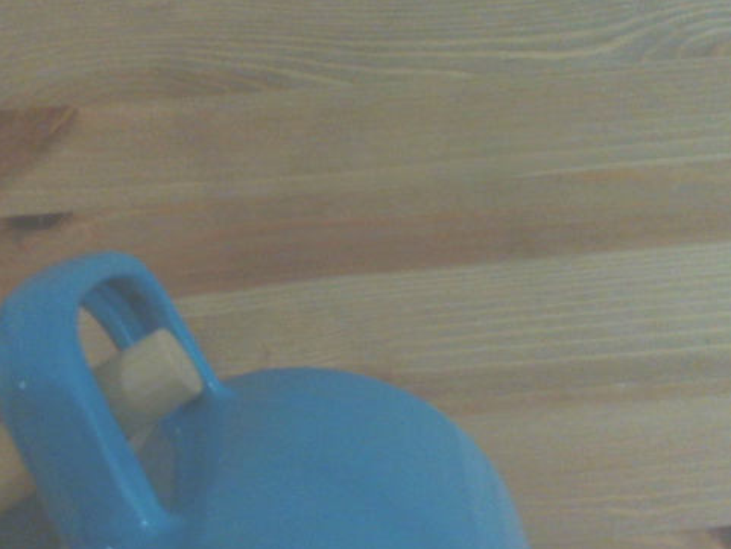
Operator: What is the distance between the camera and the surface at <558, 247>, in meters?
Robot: 0.358
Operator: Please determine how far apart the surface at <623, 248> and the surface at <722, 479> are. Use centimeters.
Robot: 9.1
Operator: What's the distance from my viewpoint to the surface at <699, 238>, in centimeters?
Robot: 36.0
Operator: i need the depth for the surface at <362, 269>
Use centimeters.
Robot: 35.3
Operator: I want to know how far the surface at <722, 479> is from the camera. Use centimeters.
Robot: 33.5
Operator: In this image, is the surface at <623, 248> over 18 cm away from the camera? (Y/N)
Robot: Y
